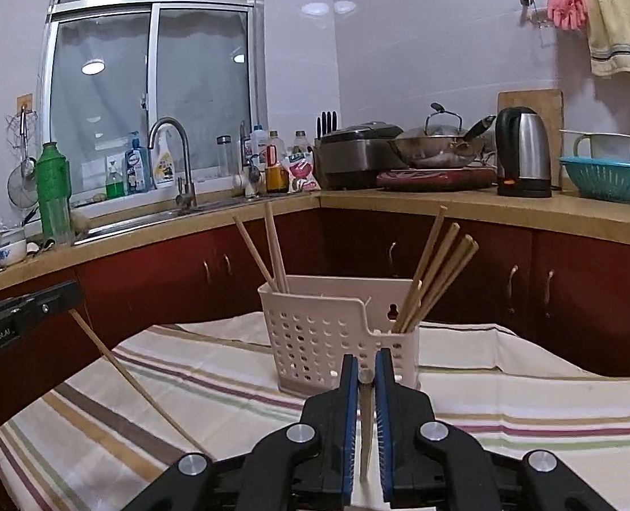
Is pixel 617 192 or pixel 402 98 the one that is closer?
pixel 617 192

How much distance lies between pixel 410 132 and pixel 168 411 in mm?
989

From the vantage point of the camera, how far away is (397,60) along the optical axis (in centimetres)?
141.3

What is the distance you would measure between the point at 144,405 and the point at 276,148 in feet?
3.966

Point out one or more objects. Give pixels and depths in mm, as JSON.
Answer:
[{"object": "tan counter", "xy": [620, 219], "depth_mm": 424}, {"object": "pale pink basket", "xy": [324, 332], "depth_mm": 378}]

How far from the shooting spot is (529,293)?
0.596 m

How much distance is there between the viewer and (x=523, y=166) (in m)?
0.698

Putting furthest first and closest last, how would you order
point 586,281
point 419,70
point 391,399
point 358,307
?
point 419,70 → point 586,281 → point 358,307 → point 391,399

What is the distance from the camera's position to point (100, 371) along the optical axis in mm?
523

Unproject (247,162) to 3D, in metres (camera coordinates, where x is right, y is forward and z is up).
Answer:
(-0.297, 1.462, 0.400)

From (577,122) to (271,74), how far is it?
1.367 m

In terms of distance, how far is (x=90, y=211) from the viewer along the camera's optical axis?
1201 mm

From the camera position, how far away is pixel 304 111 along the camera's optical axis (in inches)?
66.91

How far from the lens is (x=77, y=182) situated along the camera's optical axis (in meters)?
1.315

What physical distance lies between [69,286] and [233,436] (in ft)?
0.832

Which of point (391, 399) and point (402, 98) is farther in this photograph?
point (402, 98)

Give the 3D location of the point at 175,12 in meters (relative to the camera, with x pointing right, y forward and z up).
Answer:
(-0.770, 1.375, 1.248)

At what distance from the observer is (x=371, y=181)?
3.913 ft
